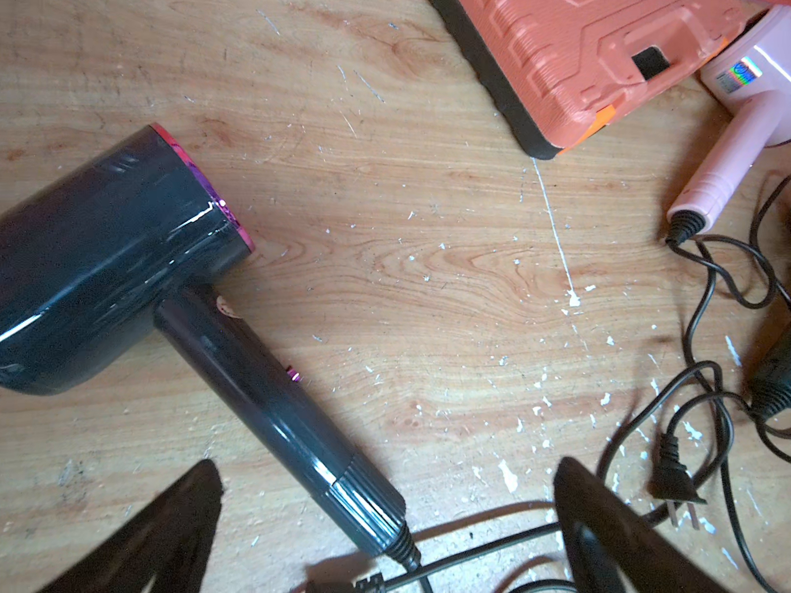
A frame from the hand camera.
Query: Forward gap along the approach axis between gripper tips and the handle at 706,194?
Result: 9.2 in
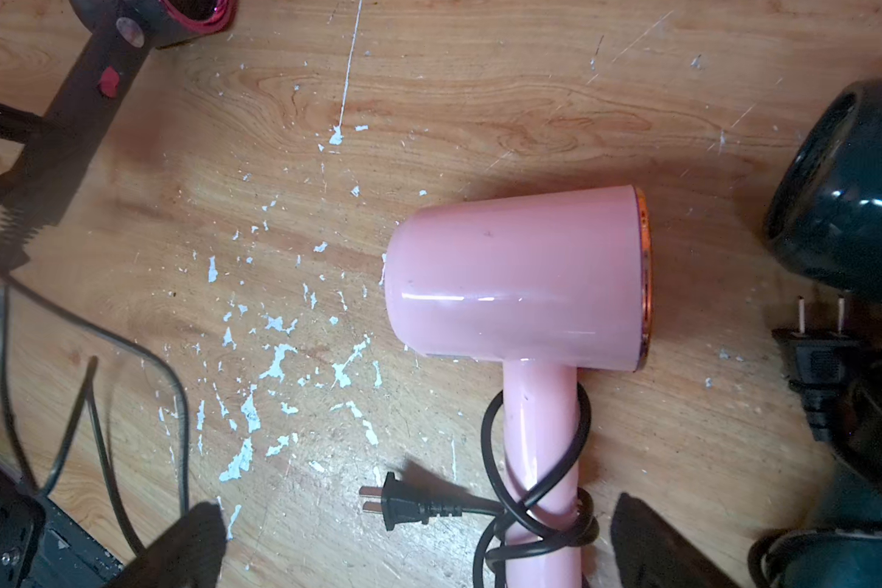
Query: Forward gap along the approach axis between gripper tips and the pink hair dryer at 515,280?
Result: 3.5 in
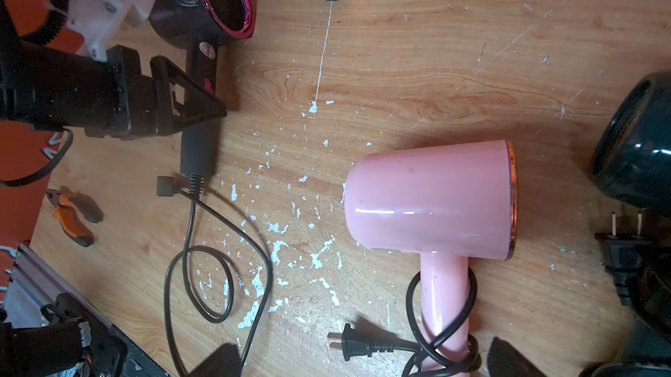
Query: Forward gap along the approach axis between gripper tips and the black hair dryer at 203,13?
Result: 11.5 in
